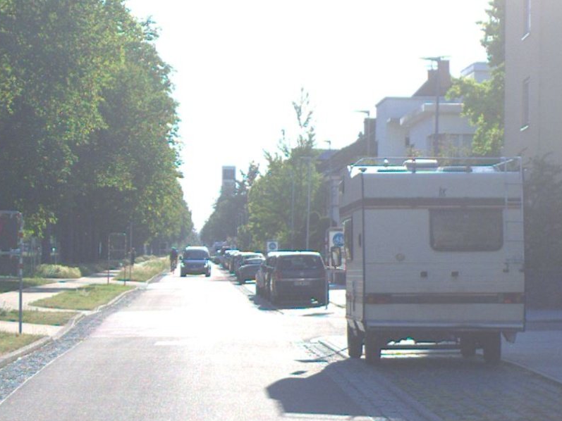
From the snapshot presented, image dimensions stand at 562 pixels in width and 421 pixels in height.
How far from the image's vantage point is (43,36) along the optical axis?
212 feet

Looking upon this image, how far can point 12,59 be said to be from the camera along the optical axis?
2534 inches

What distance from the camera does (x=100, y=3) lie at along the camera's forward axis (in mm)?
66147

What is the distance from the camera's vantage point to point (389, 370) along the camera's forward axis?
32.3 m

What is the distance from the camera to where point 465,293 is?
104 feet

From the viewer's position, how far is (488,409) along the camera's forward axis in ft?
80.8

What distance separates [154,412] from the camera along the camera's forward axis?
77.7 ft
